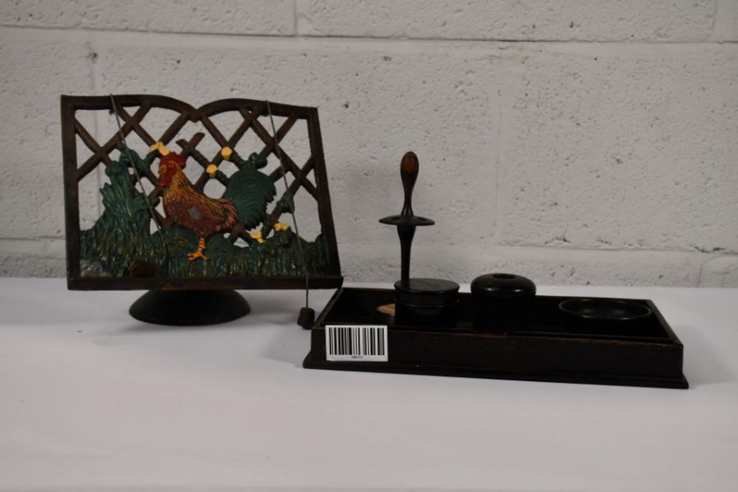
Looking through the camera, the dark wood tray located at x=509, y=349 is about 111.9 cm away.
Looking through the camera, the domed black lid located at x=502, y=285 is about 115.7 cm away.
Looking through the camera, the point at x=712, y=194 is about 147.4 cm away.
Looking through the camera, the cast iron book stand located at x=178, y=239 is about 123.3 cm away.
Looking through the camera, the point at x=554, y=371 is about 111.7 cm away.
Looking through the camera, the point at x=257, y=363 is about 115.2 cm away.
